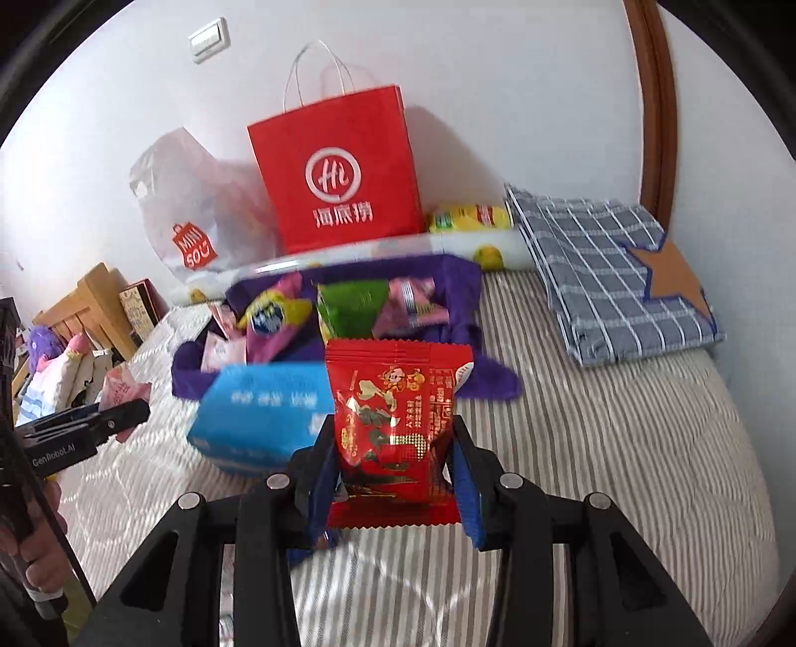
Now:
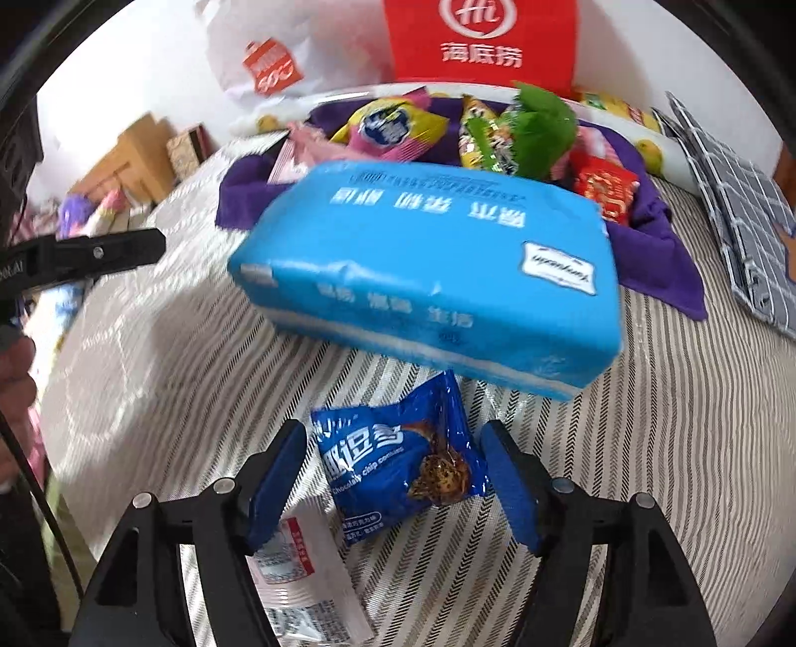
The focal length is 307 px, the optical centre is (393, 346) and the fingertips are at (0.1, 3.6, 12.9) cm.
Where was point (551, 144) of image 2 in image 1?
[359, 320]
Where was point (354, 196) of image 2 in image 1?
[240, 398]
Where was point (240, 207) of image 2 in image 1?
[187, 386]
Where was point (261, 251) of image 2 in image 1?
[201, 432]
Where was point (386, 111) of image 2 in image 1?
[266, 308]
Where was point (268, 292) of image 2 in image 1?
[210, 452]
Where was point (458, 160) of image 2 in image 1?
[320, 334]
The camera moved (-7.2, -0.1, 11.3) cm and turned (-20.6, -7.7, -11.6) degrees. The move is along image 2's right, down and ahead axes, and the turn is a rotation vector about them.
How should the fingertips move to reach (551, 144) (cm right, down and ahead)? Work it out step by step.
Match in image 1: (359, 320)
Lens distortion: too large to triangulate
Estimated depth ≈ 13.2 cm
Right of the camera ≈ 9.2 cm
Down from the camera ≈ -11.8 cm
From the fingertips = (right, down, depth) - fingertips = (9.2, -11.8, 13.2) - (0.1, 3.6, 12.9) = (9.1, -15.4, 0.3) cm
Would the fingertips close on that exact spot? no
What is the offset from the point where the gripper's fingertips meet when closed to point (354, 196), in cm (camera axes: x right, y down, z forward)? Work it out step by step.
Match in image 1: (240, 398)
Lens distortion: too large to triangulate
Estimated depth ≈ 11.6 cm
Right of the camera ≈ -1.6 cm
Down from the camera ≈ -6.2 cm
From the fingertips = (right, down, depth) - fingertips = (-1.6, -6.2, 11.6) - (0.1, 3.6, 12.9) = (-1.7, -9.8, -1.3) cm
Would the fingertips close on that exact spot? no
